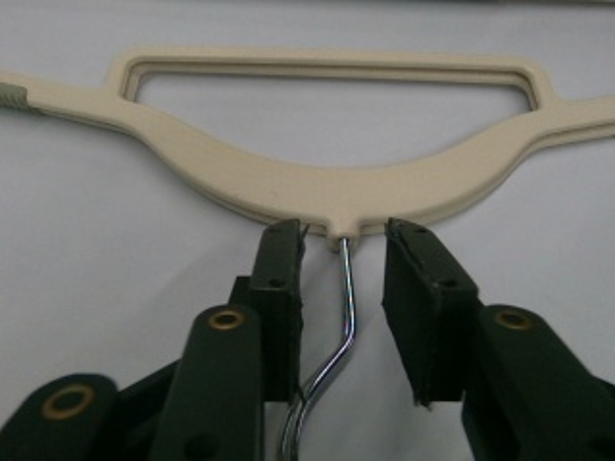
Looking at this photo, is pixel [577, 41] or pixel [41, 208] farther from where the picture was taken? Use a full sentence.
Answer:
Comparing pixel [41, 208] and pixel [577, 41], the more distant object is pixel [577, 41].
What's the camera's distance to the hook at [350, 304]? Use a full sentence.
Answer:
The distance between the camera and the hook at [350, 304] comes out to 114 mm.
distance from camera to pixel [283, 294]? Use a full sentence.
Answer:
The distance between the lens and pixel [283, 294] is 73 mm.
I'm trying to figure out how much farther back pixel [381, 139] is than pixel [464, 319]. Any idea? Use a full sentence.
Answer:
The extra depth of pixel [381, 139] over pixel [464, 319] is 72 mm.
